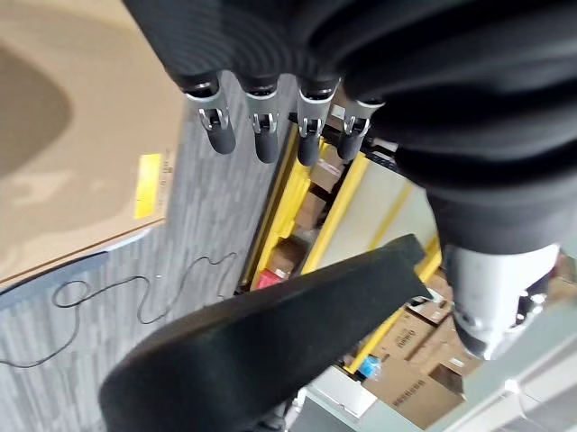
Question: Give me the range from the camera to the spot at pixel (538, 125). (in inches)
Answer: Around 2.3 in.

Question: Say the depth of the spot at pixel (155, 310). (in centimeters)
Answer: Roughly 154.6 cm from the viewpoint.

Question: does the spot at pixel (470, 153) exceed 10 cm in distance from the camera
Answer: No

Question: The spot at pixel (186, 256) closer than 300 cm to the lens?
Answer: Yes

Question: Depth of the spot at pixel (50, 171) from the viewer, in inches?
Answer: Depth: 10.8 in.

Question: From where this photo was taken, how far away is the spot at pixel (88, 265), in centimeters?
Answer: 43.7 cm, roughly.

